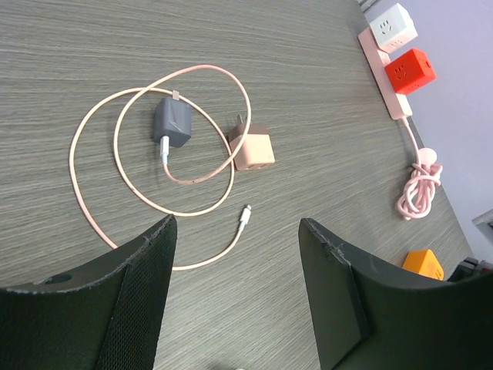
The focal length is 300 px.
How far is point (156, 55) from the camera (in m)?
0.31
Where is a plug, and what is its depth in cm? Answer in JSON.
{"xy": [393, 28], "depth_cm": 57.7}
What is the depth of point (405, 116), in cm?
60.2
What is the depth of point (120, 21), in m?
0.30
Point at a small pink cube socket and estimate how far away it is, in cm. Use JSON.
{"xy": [256, 154], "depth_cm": 31.4}
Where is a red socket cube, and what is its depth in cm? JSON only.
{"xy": [410, 72], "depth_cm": 56.1}
